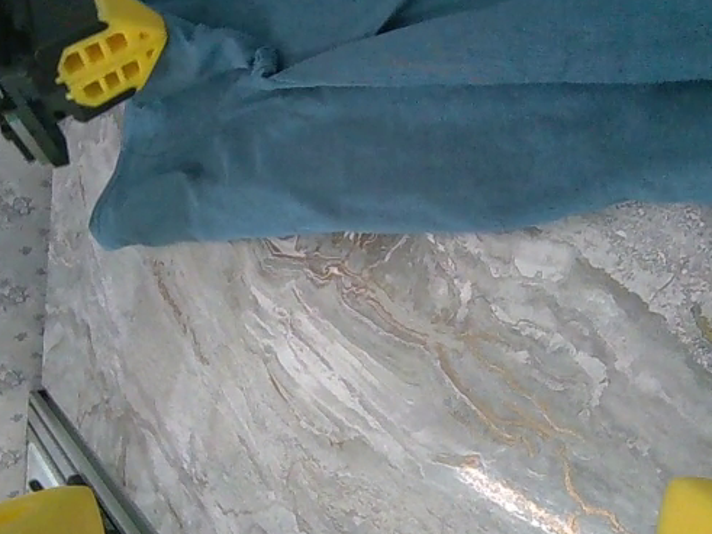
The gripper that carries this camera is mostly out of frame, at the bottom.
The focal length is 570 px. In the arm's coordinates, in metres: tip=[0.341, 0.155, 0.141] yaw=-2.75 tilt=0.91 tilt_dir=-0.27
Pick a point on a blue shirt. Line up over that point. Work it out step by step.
Blue shirt: at (518, 108)
Going straight down, the gripper lands at: (661, 417)
Offset right in the image ≈ -0.039 m
Offset up in the image ≈ 0.110 m
Image right, in the arm's axes = (cos(yaw), sin(yaw)) = (cos(-2.75), sin(-2.75)) = (-0.924, -0.382)
Image up, in the arm's axes = (-sin(yaw), cos(yaw)) = (0.382, -0.924)
Move = offset right × image right + offset up × image up = -0.039 × (-0.924, -0.382) + 0.110 × (0.382, -0.924) = (0.078, -0.087) m
Goal = tip + move = (0.341, 0.155) + (0.078, -0.087) = (0.419, 0.068) m
Distance to move = √(0.078² + (-0.087)²) = 0.117 m
Already lined up (within 0.02 m)? 0.117 ≥ 0.02, so no
